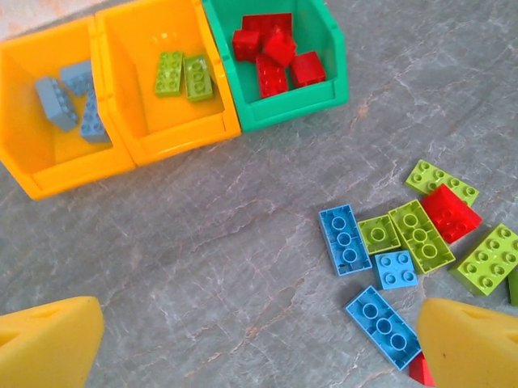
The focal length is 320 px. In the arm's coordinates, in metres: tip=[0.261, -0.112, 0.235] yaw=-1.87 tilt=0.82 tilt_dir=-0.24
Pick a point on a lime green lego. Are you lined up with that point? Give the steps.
Lime green lego: at (494, 259)
Going straight down, the gripper lands at: (277, 314)
Gap right in the picture ≈ 0.197 m
Gap up in the picture ≈ 0.045 m
Picture right, in the arm's axes = (cos(yaw), sin(yaw)) = (cos(-1.87), sin(-1.87)) = (-0.295, -0.956)
Picture up, in the arm's axes = (-sin(yaw), cos(yaw)) = (0.956, -0.295)
Move = gap right × picture right + gap up × picture up = 0.197 × (-0.295, -0.956) + 0.045 × (0.956, -0.295) = (-0.015, -0.202) m
New position = tip + move = (0.261, -0.112) + (-0.015, -0.202) = (0.246, -0.314) m
Length of the move = √((-0.015)² + (-0.202)²) = 0.203 m
Lined up (within 0.02 m)? 0.203 ≥ 0.02, so no
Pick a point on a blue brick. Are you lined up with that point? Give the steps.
Blue brick: at (382, 323)
Going straight down, the gripper lands at: (277, 314)
Gap right in the picture ≈ 0.093 m
Gap up in the picture ≈ -0.009 m
Picture right, in the arm's axes = (cos(yaw), sin(yaw)) = (cos(-1.87), sin(-1.87)) = (-0.295, -0.956)
Picture up, in the arm's axes = (-sin(yaw), cos(yaw)) = (0.956, -0.295)
Move = gap right × picture right + gap up × picture up = 0.093 × (-0.295, -0.956) + (-0.009) × (0.956, -0.295) = (-0.036, -0.086) m
New position = tip + move = (0.261, -0.112) + (-0.036, -0.086) = (0.225, -0.198) m
Length of the move = √((-0.036)² + (-0.086)²) = 0.093 m
Lined up (within 0.02 m)? 0.093 ≥ 0.02, so no
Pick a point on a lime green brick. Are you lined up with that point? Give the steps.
Lime green brick: at (419, 236)
Going straight down, the gripper lands at: (277, 314)
Gap right in the picture ≈ 0.139 m
Gap up in the picture ≈ 0.069 m
Picture right, in the arm's axes = (cos(yaw), sin(yaw)) = (cos(-1.87), sin(-1.87)) = (-0.295, -0.956)
Picture up, in the arm's axes = (-sin(yaw), cos(yaw)) = (0.956, -0.295)
Move = gap right × picture right + gap up × picture up = 0.139 × (-0.295, -0.956) + 0.069 × (0.956, -0.295) = (0.025, -0.153) m
New position = tip + move = (0.261, -0.112) + (0.025, -0.153) = (0.286, -0.265) m
Length of the move = √(0.025² + (-0.153)²) = 0.155 m
Lined up (within 0.02 m)? 0.155 ≥ 0.02, so no
